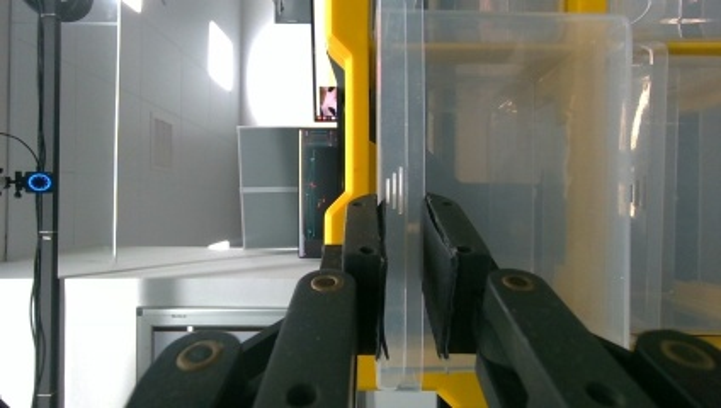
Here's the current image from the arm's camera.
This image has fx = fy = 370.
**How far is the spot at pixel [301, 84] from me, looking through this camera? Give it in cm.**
389.8 cm

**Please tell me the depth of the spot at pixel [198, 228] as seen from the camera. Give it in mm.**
3143 mm

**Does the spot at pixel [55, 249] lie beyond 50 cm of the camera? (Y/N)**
Y

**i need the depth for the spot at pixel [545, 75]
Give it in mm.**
123 mm

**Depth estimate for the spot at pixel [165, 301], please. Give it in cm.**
128.0 cm

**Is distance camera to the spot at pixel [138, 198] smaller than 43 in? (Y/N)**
N

